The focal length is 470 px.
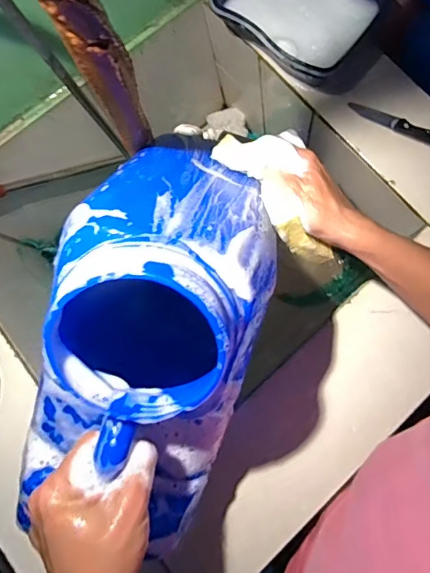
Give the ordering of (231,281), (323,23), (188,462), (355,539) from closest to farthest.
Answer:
(231,281) → (355,539) → (188,462) → (323,23)

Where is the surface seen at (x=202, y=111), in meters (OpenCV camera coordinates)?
(-0.025, -0.379, 0.974)

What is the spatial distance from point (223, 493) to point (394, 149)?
1.518 ft

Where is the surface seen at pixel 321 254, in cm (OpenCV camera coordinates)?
(10.6, -3.4, 45.8)

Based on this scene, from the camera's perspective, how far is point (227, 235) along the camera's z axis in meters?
0.339

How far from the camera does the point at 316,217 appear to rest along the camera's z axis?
414mm

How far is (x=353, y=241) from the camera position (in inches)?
16.23

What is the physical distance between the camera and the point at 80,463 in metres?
0.372

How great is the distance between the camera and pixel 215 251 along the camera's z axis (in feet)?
1.037

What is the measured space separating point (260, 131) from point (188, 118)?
162mm

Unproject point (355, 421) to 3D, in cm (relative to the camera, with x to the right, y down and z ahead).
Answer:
(16.7, 15.1, 57.2)

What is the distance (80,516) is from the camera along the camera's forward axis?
1.171 feet

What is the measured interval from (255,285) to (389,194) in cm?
36.5

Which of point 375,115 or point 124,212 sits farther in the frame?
point 375,115

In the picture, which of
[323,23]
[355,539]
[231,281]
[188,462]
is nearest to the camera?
[231,281]

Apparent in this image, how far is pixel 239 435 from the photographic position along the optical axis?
588 millimetres

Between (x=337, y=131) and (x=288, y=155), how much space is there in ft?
0.719

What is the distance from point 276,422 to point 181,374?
226mm

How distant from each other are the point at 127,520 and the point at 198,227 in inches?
7.84

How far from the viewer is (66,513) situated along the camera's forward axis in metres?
0.358

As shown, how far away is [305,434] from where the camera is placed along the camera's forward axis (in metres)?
0.577

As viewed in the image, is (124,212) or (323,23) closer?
(124,212)

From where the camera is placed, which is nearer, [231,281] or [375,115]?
[231,281]
